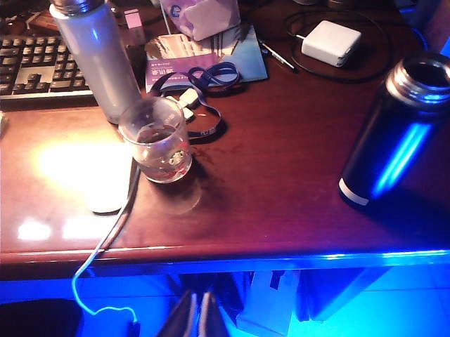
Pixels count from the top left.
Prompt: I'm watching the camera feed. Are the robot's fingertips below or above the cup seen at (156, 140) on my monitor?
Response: below

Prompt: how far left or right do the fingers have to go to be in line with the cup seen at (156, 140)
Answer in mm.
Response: left by 87 mm

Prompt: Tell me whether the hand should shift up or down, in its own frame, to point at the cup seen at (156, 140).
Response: down

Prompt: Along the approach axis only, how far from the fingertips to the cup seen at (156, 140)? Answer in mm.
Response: about 301 mm

